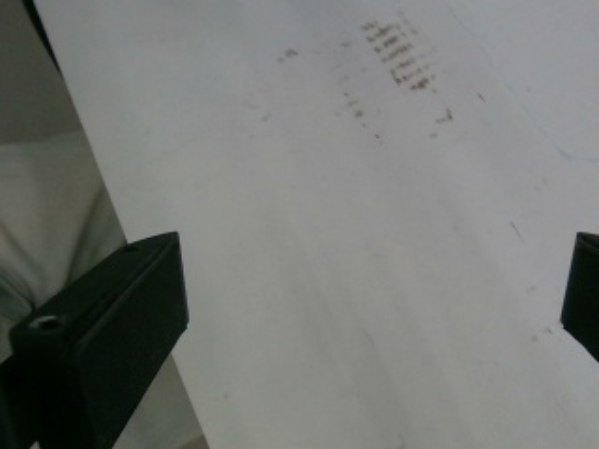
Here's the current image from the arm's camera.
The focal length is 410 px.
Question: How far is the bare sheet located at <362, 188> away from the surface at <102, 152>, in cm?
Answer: About 18.7cm

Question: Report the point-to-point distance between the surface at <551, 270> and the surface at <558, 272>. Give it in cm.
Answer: About 0.5cm

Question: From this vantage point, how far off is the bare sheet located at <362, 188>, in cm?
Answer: About 28.3cm

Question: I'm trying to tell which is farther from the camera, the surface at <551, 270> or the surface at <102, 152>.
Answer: The surface at <102, 152>

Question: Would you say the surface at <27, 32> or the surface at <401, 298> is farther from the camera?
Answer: The surface at <27, 32>

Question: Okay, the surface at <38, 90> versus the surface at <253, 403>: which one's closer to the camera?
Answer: The surface at <253, 403>

